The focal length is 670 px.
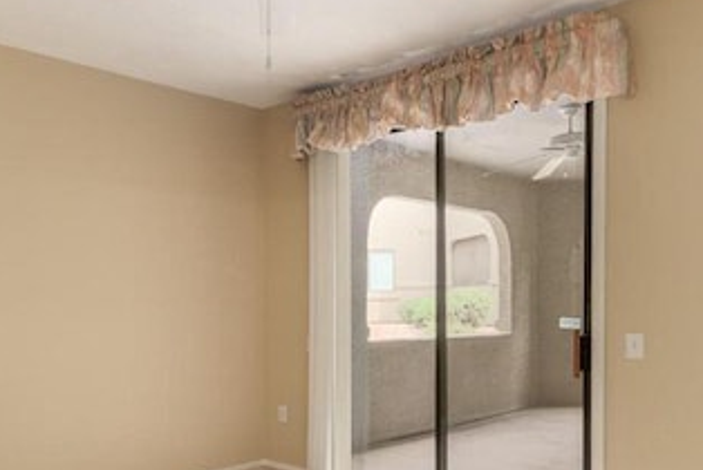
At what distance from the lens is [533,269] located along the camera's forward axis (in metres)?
3.81

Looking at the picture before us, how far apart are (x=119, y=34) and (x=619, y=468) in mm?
3303

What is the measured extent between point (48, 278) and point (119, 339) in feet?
1.96

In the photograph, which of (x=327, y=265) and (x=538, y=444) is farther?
(x=327, y=265)

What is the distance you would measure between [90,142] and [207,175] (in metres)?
0.90

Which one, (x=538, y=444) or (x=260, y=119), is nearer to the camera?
(x=538, y=444)

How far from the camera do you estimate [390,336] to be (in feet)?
14.6

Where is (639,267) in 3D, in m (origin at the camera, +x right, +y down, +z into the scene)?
(1.30, 0.17, 3.39)

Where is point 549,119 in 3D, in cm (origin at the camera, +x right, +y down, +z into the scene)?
(99, -58, 381)

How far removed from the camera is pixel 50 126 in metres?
3.70

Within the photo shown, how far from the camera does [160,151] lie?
4.30 meters

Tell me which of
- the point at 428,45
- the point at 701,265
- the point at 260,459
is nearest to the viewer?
the point at 701,265

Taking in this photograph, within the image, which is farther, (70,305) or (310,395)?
(310,395)

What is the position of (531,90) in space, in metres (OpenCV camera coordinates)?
(0.84, -0.69, 3.58)

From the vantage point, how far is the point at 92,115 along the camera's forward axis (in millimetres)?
3925

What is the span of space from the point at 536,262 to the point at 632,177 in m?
0.63

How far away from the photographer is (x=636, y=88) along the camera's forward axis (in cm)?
347

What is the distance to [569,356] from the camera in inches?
142

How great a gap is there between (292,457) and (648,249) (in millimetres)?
2630

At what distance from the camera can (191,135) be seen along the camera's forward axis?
451 centimetres

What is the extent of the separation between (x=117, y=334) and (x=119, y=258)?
472 mm

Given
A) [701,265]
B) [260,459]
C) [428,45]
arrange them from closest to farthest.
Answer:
[701,265] < [428,45] < [260,459]

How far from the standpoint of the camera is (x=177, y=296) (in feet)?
14.2
